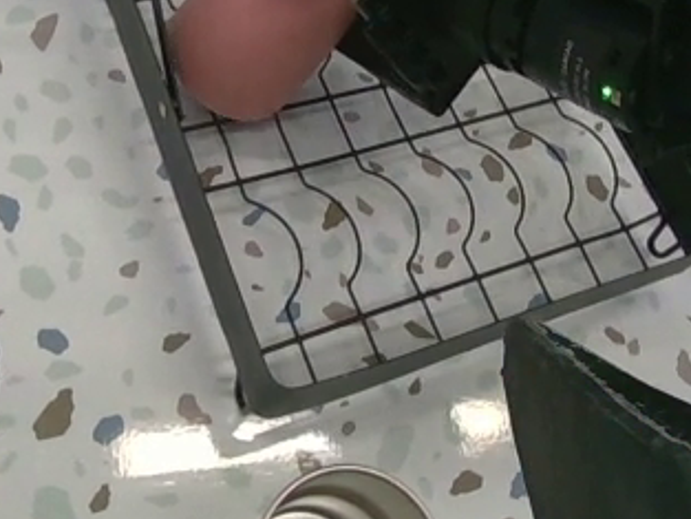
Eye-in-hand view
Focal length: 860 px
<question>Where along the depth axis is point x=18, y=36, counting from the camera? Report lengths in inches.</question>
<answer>About 18.7 inches.</answer>
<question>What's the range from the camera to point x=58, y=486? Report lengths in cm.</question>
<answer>Estimated at 39.2 centimetres.</answer>
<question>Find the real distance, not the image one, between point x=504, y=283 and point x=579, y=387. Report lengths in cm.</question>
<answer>Around 39.4 centimetres.</answer>
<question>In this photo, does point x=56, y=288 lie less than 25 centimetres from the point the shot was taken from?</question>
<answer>no</answer>
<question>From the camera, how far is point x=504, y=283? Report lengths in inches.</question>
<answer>Approximately 19.7 inches.</answer>
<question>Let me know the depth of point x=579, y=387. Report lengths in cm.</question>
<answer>I'd estimate 11.2 centimetres.</answer>
